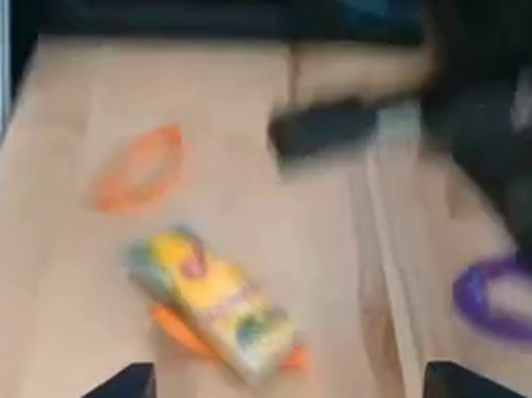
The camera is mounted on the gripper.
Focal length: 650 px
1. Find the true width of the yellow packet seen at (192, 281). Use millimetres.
37mm.
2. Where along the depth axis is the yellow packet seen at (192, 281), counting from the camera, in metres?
0.312m.
